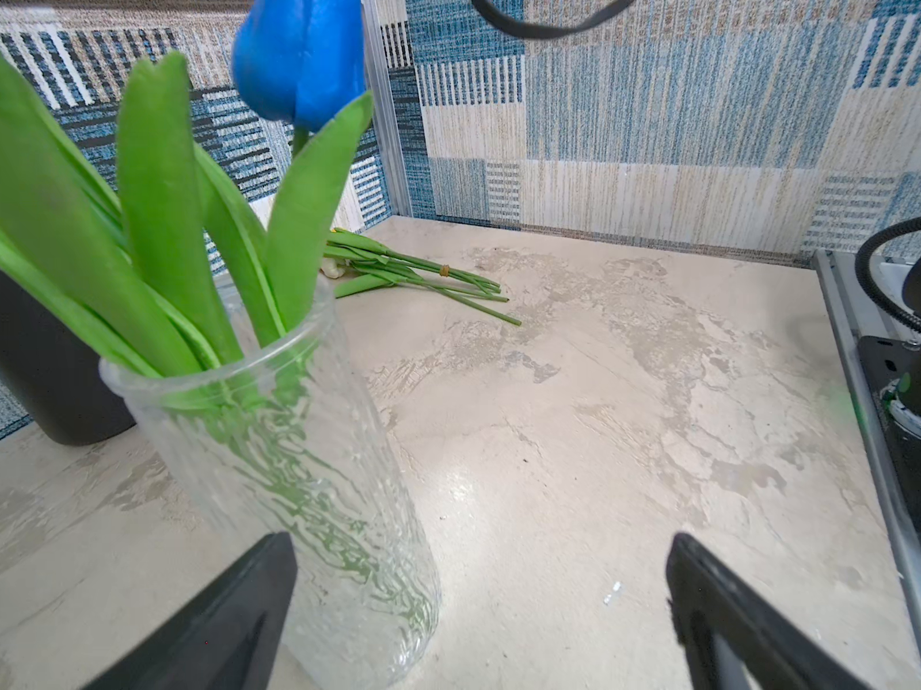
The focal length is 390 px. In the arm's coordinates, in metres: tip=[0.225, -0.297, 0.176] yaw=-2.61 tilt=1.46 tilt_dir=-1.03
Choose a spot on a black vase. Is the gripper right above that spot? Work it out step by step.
Black vase: at (23, 343)
Where the gripper would land: below the picture
Offset right in the picture ≈ -0.370 m
Offset up in the picture ≈ 0.211 m
Picture right, in the arm's axes = (cos(yaw), sin(yaw)) = (cos(-2.61), sin(-2.61)) = (-0.862, -0.507)
Picture up, in the arm's axes = (-sin(yaw), cos(yaw)) = (0.507, -0.862)
Move = offset right × picture right + offset up × picture up = -0.370 × (-0.862, -0.507) + 0.211 × (0.507, -0.862) = (0.426, 0.006) m
New position = tip + move = (0.225, -0.297) + (0.426, 0.006) = (0.651, -0.291) m
Distance to move = √(0.426² + 0.006²) = 0.426 m
Lined up (within 0.02 m)? 0.426 ≥ 0.02, so no
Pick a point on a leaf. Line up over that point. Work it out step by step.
Leaf: at (315, 207)
Where the gripper would land: below the picture
Offset right in the picture ≈ -0.043 m
Offset up in the picture ≈ 0.074 m
Picture right, in the arm's axes = (cos(yaw), sin(yaw)) = (cos(-2.61), sin(-2.61)) = (-0.862, -0.507)
Picture up, in the arm's axes = (-sin(yaw), cos(yaw)) = (0.507, -0.862)
Move = offset right × picture right + offset up × picture up = -0.043 × (-0.862, -0.507) + 0.074 × (0.507, -0.862) = (0.075, -0.042) m
New position = tip + move = (0.225, -0.297) + (0.075, -0.042) = (0.300, -0.339) m
Distance to move = √(0.075² + (-0.042)²) = 0.086 m
Already lined up (within 0.02 m)? 0.086 ≥ 0.02, so no
